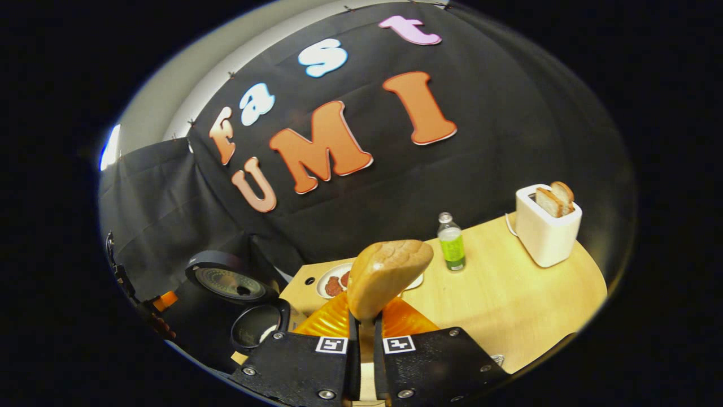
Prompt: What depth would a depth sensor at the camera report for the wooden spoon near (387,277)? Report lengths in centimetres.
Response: approximately 8.0 centimetres

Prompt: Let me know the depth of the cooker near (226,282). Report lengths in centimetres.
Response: approximately 32.1 centimetres

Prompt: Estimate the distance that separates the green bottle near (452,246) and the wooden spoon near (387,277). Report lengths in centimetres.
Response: approximately 40.4 centimetres

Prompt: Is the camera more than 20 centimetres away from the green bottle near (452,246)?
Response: yes

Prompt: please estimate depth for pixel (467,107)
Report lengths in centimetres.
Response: approximately 44.9 centimetres

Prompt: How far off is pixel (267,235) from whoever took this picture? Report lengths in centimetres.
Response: approximately 97.1 centimetres

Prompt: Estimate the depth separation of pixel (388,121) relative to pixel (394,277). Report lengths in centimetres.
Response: approximately 46.8 centimetres

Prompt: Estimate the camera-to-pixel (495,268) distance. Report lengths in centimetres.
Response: approximately 37.6 centimetres

